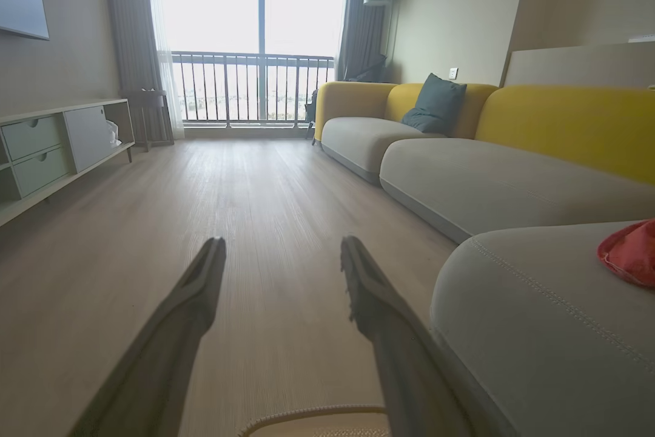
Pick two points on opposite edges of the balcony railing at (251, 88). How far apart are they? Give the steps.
Real span ≈ 69.8 cm
Edges: (251, 123), (253, 54)
Span in pixels = √((253 − 251)² + (123 − 54)²) = 69 px
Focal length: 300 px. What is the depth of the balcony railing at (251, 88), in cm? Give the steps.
Distance = focal length × real span / span in pixels = 300 × 69.8 / 69 = 303.5 cm
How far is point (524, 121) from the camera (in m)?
1.314
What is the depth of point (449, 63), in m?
2.015
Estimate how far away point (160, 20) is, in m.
2.681
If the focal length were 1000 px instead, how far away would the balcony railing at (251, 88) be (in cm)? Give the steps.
Distance = focal length × real span / span in pixels = 1000 × 69.8 / 69 = 1011.6 cm
